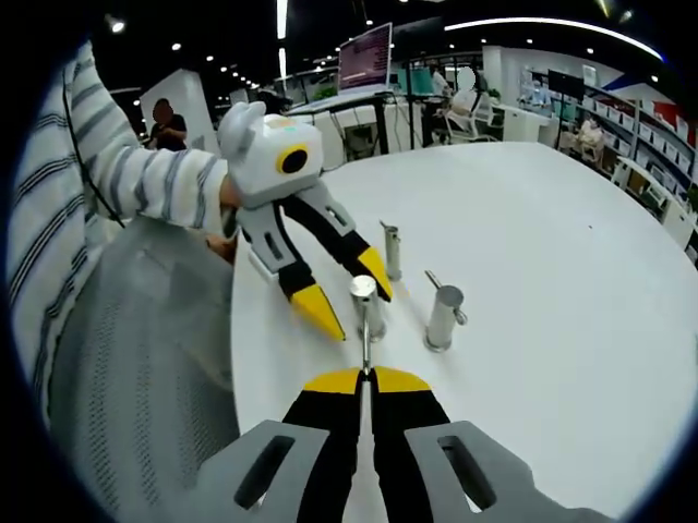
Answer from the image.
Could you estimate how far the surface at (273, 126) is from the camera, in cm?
Around 14 cm
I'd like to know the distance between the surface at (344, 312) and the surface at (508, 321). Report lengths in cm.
Around 16 cm
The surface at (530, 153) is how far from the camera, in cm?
Around 57 cm
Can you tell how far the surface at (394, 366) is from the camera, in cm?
Around 18 cm
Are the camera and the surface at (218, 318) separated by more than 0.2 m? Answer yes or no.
Yes
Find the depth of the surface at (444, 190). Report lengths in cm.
Around 39 cm
